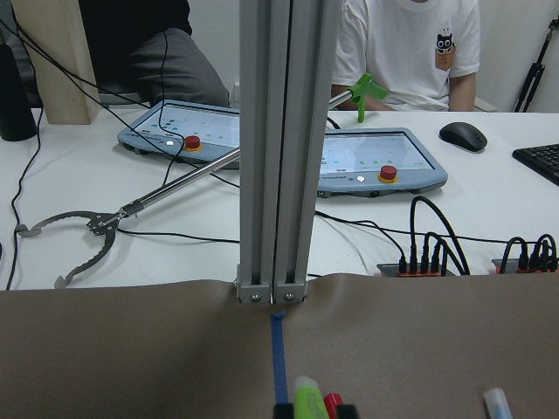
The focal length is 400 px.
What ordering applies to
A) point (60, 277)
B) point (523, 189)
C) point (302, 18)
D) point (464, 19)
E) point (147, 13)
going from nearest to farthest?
point (302, 18) → point (60, 277) → point (523, 189) → point (147, 13) → point (464, 19)

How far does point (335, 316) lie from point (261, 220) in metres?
0.125

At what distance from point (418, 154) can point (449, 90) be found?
0.717 meters

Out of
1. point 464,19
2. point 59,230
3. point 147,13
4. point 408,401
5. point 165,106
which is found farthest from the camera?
point 464,19

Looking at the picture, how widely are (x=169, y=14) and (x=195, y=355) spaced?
1.064 meters

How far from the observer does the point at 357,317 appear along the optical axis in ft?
1.264

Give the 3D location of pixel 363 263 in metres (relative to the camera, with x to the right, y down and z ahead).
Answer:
(0.125, 0.082, 0.598)

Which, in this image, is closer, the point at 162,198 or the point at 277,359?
the point at 277,359

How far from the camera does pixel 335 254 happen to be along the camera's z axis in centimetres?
61.1

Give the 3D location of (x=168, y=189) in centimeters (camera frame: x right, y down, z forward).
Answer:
(-18.4, -3.0, 66.4)

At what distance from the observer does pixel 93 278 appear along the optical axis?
0.548 metres

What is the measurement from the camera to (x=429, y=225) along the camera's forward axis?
0.680 m

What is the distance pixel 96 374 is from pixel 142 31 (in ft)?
3.340

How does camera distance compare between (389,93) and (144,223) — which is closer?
(144,223)

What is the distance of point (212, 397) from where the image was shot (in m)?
0.315

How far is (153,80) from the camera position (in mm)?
1103

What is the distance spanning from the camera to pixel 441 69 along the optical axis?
1353 millimetres

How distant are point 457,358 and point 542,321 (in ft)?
0.362

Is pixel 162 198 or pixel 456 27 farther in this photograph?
pixel 456 27

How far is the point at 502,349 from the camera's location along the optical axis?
1.198 ft

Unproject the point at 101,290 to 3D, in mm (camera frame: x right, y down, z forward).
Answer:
(-175, 81, 395)

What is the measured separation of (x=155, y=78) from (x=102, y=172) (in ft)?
1.460

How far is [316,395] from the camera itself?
15.7cm
